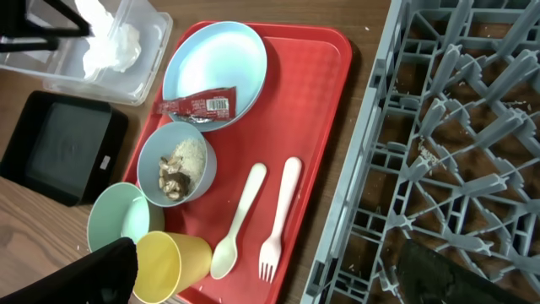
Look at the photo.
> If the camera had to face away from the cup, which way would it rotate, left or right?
right
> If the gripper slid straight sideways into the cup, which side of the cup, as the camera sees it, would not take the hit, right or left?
left
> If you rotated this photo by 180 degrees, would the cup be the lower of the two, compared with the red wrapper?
no
